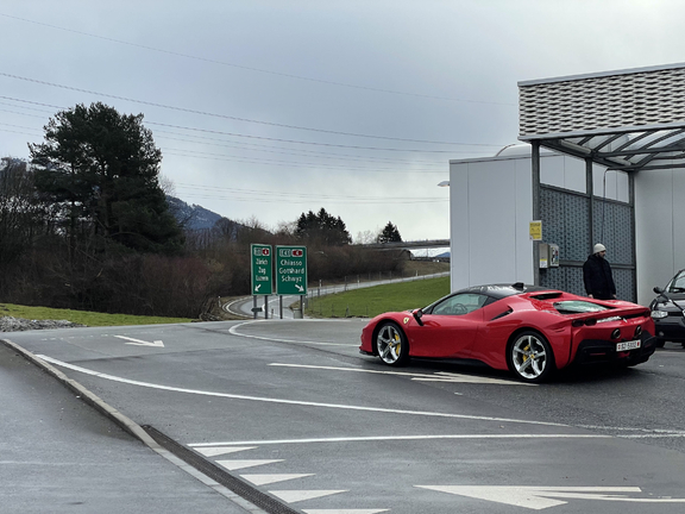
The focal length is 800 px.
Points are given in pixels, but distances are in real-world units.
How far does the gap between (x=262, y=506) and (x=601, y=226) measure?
1557cm

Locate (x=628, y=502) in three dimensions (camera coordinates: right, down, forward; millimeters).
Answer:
(1866, 1602, 5210)

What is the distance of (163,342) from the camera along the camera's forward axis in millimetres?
17426

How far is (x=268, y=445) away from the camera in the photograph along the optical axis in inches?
290

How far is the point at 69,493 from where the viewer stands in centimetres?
570

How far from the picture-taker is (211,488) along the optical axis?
5876mm

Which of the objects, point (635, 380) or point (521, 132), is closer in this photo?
point (635, 380)

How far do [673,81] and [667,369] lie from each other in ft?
20.6

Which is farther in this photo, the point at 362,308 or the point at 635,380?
the point at 362,308

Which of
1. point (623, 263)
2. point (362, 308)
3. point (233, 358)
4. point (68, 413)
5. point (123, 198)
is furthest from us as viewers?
point (362, 308)

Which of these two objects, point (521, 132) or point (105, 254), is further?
point (105, 254)

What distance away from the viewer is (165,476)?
6274 millimetres

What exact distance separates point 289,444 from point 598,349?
4.79 m

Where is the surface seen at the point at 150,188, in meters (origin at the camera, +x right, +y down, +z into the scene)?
(-13.88, -4.94, 58.03)

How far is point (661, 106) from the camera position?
1513 centimetres

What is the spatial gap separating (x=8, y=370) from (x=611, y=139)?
40.3 feet

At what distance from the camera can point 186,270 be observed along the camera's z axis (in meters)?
58.2

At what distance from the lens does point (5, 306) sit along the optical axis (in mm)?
39618

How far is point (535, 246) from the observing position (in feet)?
53.0

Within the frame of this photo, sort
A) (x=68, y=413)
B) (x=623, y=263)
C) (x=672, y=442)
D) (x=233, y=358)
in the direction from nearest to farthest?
(x=672, y=442)
(x=68, y=413)
(x=233, y=358)
(x=623, y=263)

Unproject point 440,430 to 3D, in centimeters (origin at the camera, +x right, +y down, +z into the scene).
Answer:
(97, 172, 794)

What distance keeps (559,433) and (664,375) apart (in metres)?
4.06

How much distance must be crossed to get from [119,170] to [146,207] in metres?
3.56
